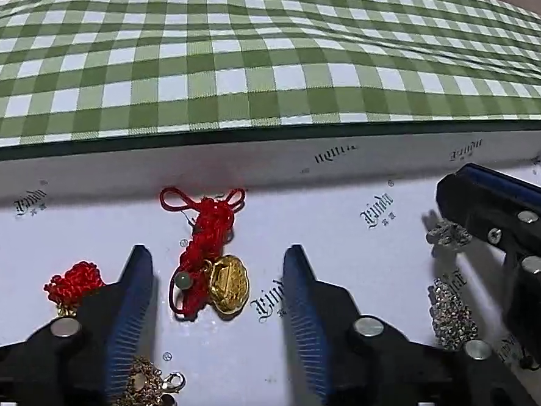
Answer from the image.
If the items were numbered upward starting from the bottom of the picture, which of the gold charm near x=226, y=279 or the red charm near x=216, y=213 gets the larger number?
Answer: The red charm
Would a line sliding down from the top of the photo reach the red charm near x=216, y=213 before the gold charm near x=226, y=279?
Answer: Yes
